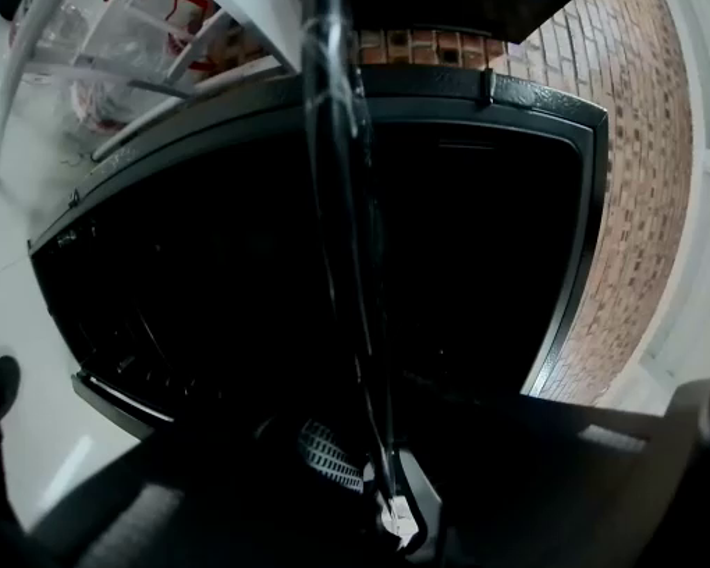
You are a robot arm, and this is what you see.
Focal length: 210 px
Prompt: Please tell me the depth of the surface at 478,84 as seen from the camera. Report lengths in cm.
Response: around 7.2 cm

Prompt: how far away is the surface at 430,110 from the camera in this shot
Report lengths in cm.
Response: around 8.6 cm

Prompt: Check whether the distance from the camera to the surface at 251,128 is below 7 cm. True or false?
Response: false

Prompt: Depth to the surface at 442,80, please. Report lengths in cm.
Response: around 7.6 cm

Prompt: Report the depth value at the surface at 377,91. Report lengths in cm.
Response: around 8.5 cm

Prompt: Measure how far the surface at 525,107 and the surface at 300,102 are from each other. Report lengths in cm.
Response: around 13.4 cm

